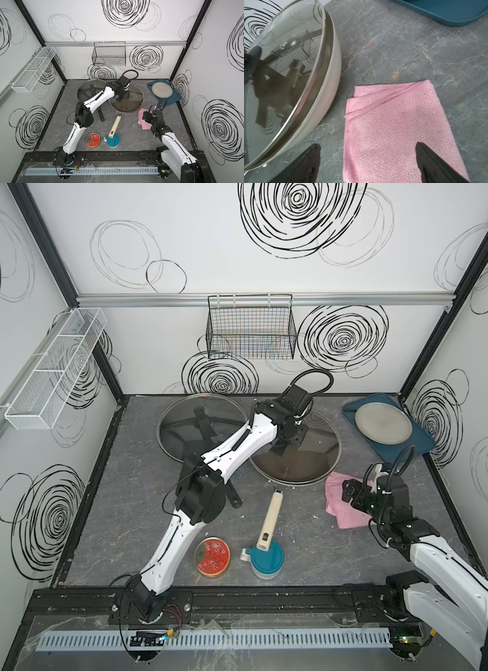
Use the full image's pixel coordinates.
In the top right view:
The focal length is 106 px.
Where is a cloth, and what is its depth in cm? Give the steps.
Pixel: (391, 125)
Edge pixels: (344, 135), (450, 130)
Apparent size = √((450 - 344)² + (135 - 130)²) = 106 px
True size ≈ 16.0 cm
Depth = focal length · true size / apparent size = 106 · 16.0 / 106 = 16.0 cm
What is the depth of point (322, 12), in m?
0.182
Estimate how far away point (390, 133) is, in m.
0.159
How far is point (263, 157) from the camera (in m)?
0.135
